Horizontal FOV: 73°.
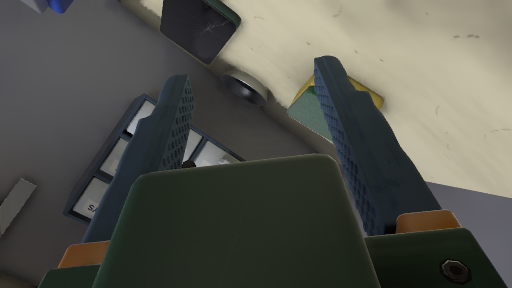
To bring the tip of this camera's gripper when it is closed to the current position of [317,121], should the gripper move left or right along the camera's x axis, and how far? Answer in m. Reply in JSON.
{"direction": "right", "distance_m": 0.064}

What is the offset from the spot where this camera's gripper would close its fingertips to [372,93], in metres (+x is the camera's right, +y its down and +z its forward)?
(0.102, -0.014, 0.132)

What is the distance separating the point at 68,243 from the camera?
0.45 metres

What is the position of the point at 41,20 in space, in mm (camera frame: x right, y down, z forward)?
(-259, -149, 416)

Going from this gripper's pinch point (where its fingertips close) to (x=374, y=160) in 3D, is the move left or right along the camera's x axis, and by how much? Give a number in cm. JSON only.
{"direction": "right", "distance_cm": 3.4}

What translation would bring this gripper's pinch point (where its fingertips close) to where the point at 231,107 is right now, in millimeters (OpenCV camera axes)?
(-36, -25, 358)

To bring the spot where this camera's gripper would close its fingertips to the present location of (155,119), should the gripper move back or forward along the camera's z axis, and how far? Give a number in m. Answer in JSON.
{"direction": "back", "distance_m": 0.037}

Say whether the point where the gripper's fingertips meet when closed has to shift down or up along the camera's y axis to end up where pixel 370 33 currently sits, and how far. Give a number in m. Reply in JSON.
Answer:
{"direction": "up", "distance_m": 0.044}

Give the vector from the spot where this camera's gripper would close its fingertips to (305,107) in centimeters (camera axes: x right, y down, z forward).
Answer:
(4.9, -0.5, 16.5)

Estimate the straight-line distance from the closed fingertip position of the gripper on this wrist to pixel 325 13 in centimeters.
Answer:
10.7

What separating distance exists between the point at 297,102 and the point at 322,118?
0.03 meters

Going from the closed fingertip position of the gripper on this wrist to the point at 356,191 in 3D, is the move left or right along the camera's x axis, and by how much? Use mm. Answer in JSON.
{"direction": "right", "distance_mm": 31}

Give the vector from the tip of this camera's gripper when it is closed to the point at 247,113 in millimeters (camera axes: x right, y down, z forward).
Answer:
(-12, -17, 369)

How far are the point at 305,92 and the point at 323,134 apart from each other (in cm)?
9.1

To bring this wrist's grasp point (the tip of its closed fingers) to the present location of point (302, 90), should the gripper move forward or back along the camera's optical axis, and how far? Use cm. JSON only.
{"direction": "forward", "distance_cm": 16.8}

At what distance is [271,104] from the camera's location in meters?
0.49

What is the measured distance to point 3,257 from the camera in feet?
1.37

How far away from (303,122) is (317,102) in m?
0.07

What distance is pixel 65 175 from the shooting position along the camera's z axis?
1.438 feet

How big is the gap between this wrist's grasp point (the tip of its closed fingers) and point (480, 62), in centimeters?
13.9
